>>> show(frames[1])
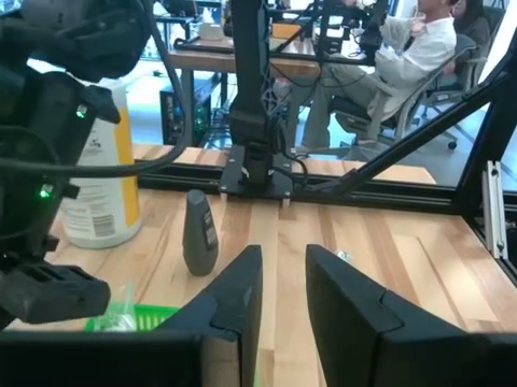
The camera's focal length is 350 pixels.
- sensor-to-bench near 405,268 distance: 0.482 metres
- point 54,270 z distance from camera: 0.202 metres
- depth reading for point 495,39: 2.779 metres
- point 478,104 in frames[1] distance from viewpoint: 0.511 metres
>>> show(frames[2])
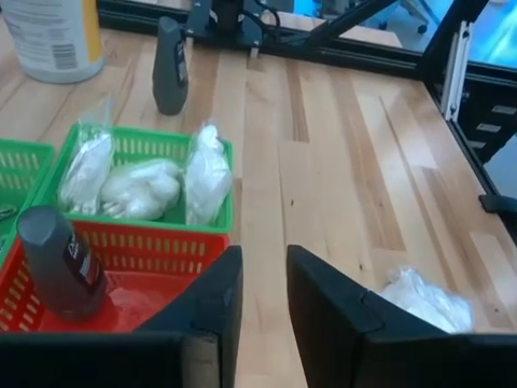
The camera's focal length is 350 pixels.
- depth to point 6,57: 0.452 metres
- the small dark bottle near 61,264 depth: 0.199 metres
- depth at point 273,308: 0.303 metres
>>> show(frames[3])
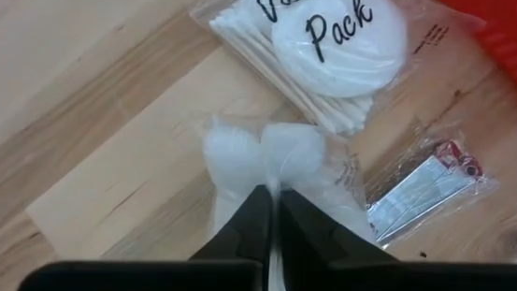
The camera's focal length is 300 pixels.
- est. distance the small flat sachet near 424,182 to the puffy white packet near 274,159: 0.082 metres
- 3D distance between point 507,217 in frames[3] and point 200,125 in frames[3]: 0.160 metres
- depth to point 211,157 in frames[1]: 0.736 metres
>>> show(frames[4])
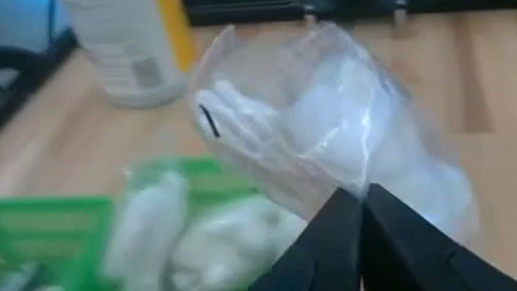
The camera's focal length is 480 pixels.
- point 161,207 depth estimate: 0.296 metres
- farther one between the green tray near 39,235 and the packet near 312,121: The green tray
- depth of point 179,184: 0.311 metres
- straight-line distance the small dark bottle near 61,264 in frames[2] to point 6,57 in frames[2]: 0.410 metres
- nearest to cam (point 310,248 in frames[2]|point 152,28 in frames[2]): Point 310,248 in frames[2]
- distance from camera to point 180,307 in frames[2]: 0.065 metres
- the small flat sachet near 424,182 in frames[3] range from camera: 0.153 metres
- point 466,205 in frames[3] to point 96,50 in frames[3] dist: 0.206 metres
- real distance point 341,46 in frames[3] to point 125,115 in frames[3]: 0.111 metres
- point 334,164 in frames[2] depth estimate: 0.444 metres
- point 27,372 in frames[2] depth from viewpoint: 0.033 metres
